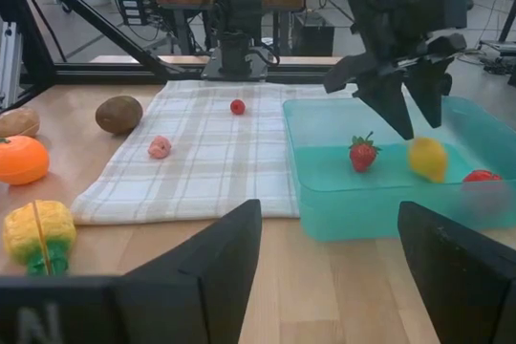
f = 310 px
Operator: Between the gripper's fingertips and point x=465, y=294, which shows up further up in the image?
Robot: The gripper's fingertips
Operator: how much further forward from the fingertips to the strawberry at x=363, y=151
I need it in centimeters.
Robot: Approx. 26.5 centimeters
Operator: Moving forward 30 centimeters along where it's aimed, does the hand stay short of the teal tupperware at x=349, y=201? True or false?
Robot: False
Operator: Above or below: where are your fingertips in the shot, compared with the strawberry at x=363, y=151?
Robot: Below
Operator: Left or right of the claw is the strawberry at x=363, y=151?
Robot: Right
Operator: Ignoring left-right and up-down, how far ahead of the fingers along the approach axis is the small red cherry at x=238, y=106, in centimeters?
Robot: Approx. 40.5 centimeters
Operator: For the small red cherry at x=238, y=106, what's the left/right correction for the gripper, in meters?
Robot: Left 0.106 meters
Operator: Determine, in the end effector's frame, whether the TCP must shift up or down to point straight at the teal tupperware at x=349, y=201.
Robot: Down
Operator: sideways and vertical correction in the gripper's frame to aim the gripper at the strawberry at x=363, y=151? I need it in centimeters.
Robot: Right 6.9 centimeters; down 5.5 centimeters
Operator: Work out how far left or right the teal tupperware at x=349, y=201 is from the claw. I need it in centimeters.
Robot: Right 3.2 centimeters
